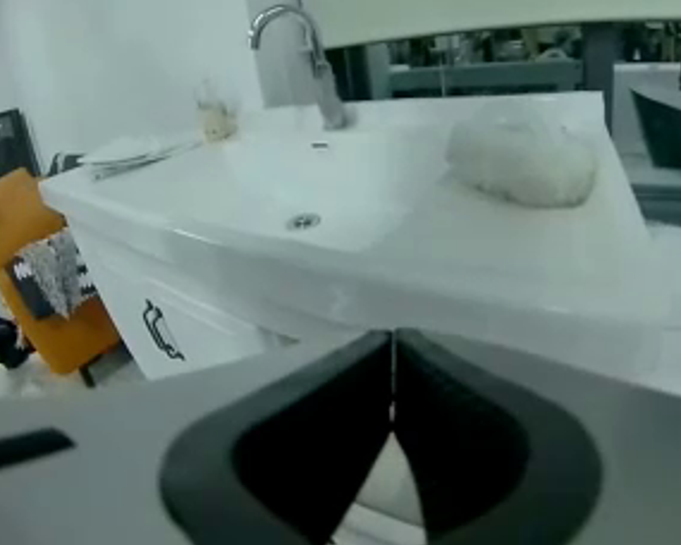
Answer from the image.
I wonder if the spot at pixel (68,101) is further away from the camera than the faucet at (328,96). Write 1 for yes and 0 for no. Answer: 1
How far back from the lens is the spot at pixel (526,280)? Answer: 0.200m
Which one's nearer, the spot at pixel (146,218) or the spot at pixel (653,115)? Answer: the spot at pixel (146,218)
If I drew a straight line from the faucet at (328,96) to the spot at pixel (87,316), how long would it be? Answer: 0.996m
For this image, determine the depth of the spot at pixel (87,316). Answer: 1.064m
Find the depth of the spot at pixel (87,70). Answer: 1.235m
